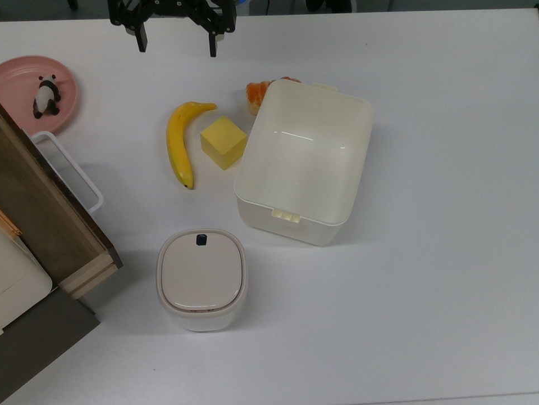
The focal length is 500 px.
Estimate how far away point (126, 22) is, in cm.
61.7
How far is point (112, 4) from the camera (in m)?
0.588
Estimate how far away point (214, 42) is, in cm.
63.5
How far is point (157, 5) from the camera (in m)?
0.576
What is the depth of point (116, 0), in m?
0.583
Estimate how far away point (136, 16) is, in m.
0.595
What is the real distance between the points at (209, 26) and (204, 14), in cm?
1.5
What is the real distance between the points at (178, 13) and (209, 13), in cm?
4.1
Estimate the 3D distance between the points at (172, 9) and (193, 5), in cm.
2.7
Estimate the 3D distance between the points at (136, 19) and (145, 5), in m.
0.031
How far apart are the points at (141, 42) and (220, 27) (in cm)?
10.7
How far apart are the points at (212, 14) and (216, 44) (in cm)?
3.7
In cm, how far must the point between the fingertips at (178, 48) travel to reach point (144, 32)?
4.7
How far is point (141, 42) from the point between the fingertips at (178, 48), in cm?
4.7
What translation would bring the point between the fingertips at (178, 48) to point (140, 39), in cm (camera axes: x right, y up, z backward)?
-4.4, 0.5, 2.2
